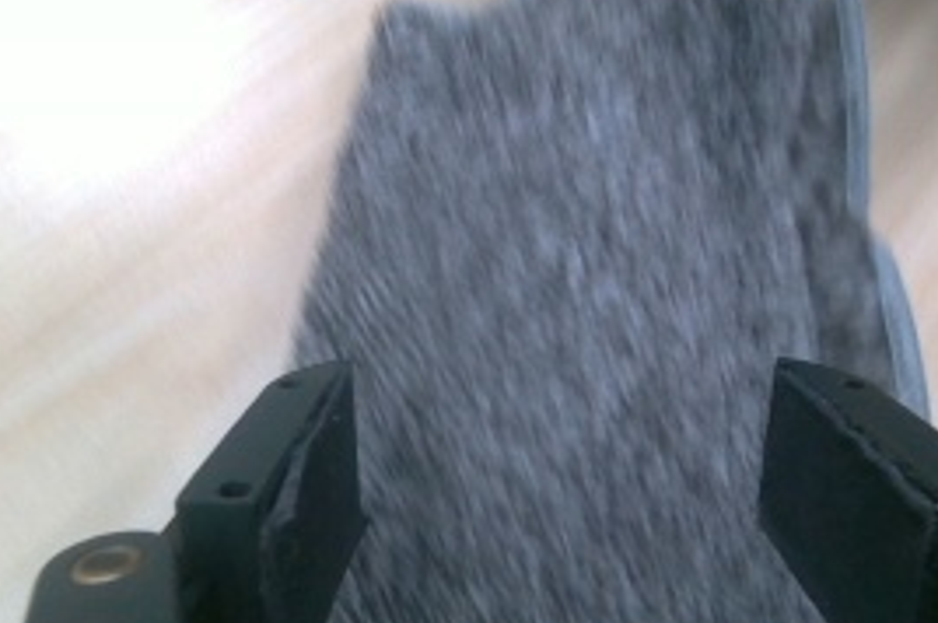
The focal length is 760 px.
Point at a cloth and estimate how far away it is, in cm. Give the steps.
Pixel: (603, 386)
Endpoints: (305, 304), (892, 347)
Span in the image = √((892 - 305)² + (347 - 304)²) = 589 px
Real span ≈ 12.7 cm
Distance = focal length · real span / span in the image = 760 · 12.7 / 589 = 16.4 cm
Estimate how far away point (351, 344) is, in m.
0.154
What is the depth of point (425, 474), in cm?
13.6
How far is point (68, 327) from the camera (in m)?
0.155
